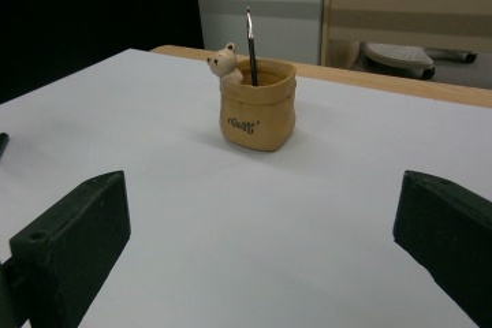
Relative to the small tan pot at (x=257, y=112), where is the thin paintbrush at (x=250, y=25) along the camera's left/right, up/down and forward/back axes?
Left 0.4 cm; up 10.3 cm; forward 3.7 cm
Is the small tan pot at (x=257, y=112) narrow enough to fit between fingers that open to 20 cm? Reply YES or NO.
YES
